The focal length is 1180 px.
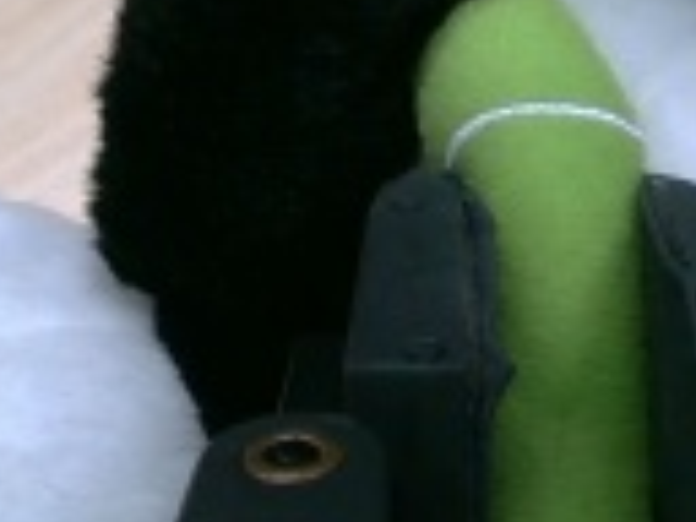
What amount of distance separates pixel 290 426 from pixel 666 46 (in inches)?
3.40

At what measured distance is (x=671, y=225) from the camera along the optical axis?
0.096m

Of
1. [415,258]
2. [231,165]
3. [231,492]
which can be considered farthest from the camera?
[231,165]

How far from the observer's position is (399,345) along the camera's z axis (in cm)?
7.9

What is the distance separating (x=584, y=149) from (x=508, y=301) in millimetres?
18

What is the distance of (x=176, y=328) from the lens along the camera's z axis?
0.143m

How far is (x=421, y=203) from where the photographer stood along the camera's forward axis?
98mm

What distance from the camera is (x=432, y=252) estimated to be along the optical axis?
9.0 centimetres

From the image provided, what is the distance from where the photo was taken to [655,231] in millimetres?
97

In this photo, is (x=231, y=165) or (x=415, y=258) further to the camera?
(x=231, y=165)

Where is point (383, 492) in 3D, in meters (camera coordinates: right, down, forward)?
(0.002, 0.013, 0.068)

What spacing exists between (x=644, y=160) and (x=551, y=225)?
19 mm

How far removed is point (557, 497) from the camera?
0.095 m

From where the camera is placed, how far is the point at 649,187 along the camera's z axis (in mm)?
108

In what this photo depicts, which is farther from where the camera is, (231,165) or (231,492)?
(231,165)

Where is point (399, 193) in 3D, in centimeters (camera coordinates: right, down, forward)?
(0.5, -0.6, 10.2)

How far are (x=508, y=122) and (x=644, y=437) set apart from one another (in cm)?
3.5

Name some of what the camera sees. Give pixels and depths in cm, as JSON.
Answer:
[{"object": "green bamboo stalk", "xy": [541, 274], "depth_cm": 10.4}]
